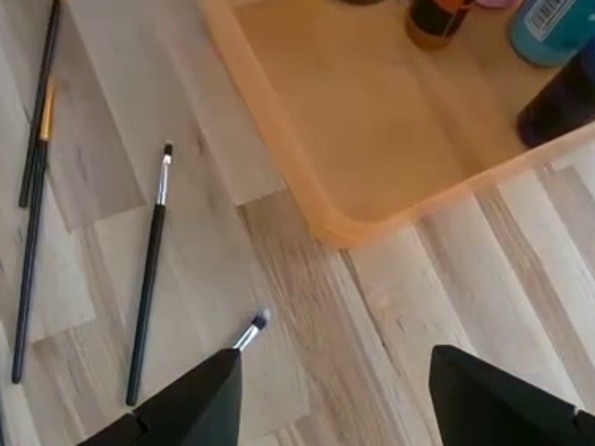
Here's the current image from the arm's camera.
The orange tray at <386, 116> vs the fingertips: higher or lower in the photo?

higher

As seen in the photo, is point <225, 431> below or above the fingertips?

below

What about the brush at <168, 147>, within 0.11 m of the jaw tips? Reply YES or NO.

NO

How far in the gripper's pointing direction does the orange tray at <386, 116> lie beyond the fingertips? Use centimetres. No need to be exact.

roughly 23 cm

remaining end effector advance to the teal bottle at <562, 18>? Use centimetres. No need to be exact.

roughly 23 cm

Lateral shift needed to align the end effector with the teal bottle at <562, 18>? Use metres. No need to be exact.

0.14 m right

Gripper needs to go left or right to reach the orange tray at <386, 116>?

right

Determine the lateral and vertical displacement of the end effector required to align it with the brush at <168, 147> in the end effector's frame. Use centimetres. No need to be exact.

8 cm left, 2 cm up

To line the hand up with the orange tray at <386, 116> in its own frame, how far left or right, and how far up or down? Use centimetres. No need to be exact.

4 cm right, 4 cm up

